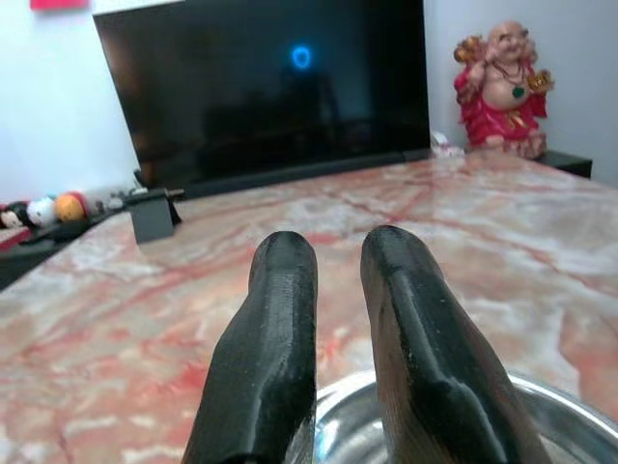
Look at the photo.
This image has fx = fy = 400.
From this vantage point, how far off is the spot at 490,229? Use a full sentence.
The spot at 490,229 has a depth from the camera of 0.479 m.
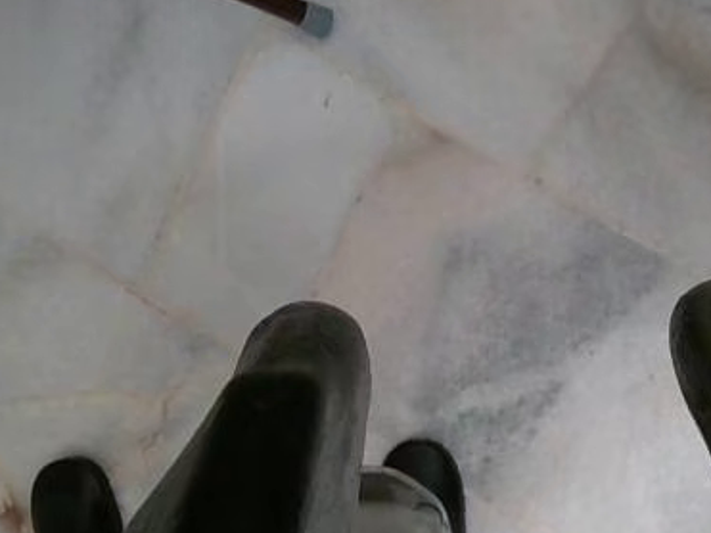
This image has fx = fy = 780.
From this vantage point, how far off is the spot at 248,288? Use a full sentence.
The spot at 248,288 has a depth from the camera of 0.679 m.
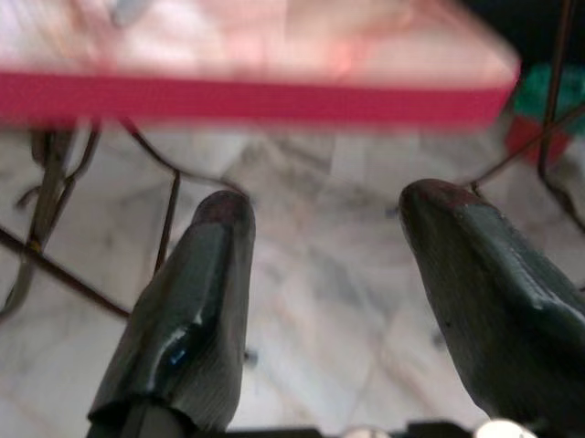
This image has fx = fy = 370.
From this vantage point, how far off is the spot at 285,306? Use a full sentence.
The spot at 285,306 has a depth from the camera of 0.890 m.
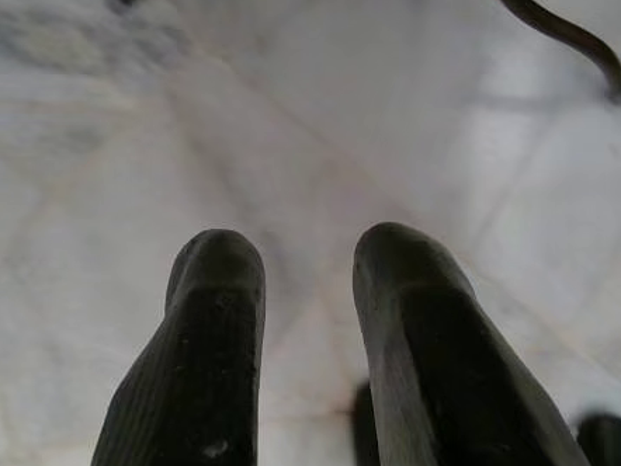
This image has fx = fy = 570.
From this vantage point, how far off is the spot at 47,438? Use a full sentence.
The spot at 47,438 has a depth from the camera of 0.638 m.
